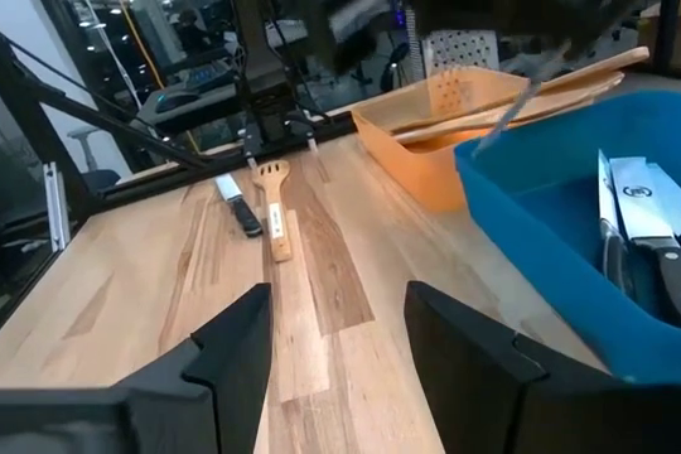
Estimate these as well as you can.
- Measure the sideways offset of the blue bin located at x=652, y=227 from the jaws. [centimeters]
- To be in line with the blue bin located at x=652, y=227, the fingertips should slide 23.7 centimeters to the right.
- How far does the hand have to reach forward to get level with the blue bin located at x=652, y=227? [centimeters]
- Counting only the direction the gripper points, the blue bin located at x=652, y=227 is ahead of the jaw tips by 17.8 centimeters.
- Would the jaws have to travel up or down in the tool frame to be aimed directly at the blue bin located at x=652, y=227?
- In the tool frame, the vertical direction toward the blue bin located at x=652, y=227 is down.
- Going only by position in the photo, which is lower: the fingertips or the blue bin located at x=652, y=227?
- In the photo, the fingertips appear lower than the blue bin located at x=652, y=227.
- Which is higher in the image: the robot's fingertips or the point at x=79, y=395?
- The robot's fingertips are higher in the image.
